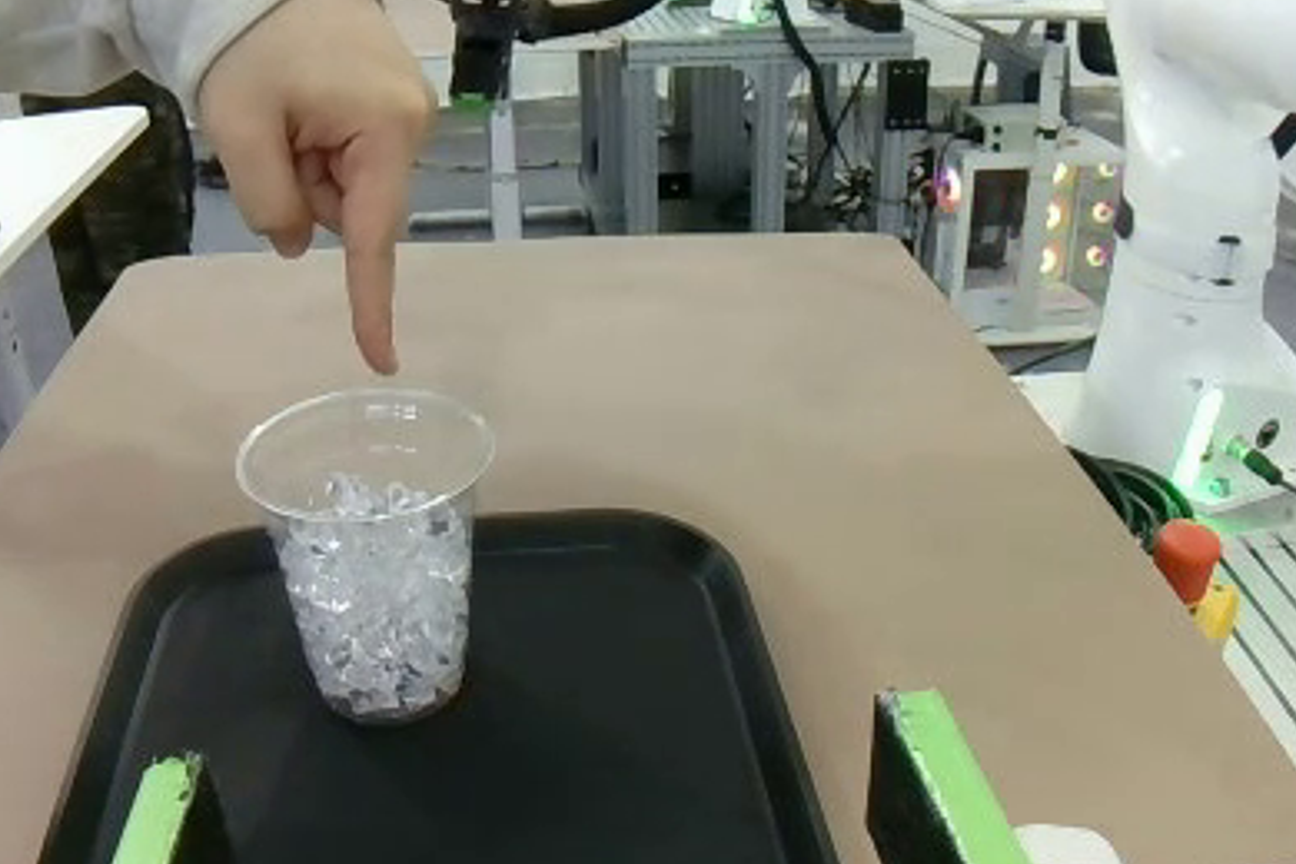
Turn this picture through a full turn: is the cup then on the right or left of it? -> Left
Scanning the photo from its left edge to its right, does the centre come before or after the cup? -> After
